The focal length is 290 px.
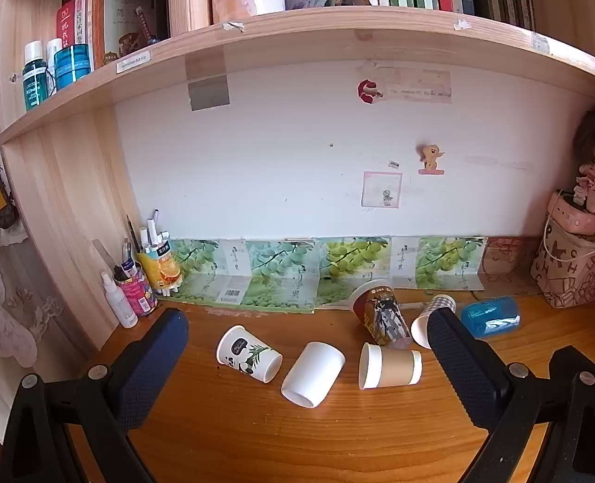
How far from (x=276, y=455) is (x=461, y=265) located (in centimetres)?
52.7

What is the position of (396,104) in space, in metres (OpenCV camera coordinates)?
(0.170, -0.234, 0.432)

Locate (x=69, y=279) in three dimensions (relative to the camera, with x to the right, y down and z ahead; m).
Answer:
(-0.432, 0.079, 0.411)

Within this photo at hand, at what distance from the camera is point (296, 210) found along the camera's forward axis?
0.57 metres

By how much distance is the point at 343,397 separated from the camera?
0.39 meters

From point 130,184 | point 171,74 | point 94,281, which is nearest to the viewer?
point 171,74

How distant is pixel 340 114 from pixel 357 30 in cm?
31.2

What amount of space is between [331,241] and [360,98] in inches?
11.44

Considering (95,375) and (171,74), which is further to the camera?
(171,74)

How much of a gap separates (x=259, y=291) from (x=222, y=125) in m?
0.36

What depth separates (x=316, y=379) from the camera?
366mm

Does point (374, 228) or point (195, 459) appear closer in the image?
point (195, 459)

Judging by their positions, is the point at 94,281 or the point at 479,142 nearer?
the point at 479,142

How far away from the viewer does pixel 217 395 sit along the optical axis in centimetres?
40.2

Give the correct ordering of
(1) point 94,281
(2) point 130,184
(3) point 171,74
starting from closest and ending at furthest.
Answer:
(3) point 171,74 → (1) point 94,281 → (2) point 130,184

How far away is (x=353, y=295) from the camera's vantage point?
489 mm

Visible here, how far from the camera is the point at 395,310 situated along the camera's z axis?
444 mm

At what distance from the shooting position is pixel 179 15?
15.5cm

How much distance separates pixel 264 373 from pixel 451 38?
467mm

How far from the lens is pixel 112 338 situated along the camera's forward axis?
0.51 meters

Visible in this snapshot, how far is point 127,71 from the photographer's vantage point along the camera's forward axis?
17.9 cm

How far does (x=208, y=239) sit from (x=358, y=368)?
425 millimetres

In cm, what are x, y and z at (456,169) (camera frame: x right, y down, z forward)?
(30.0, -13.4, 46.8)
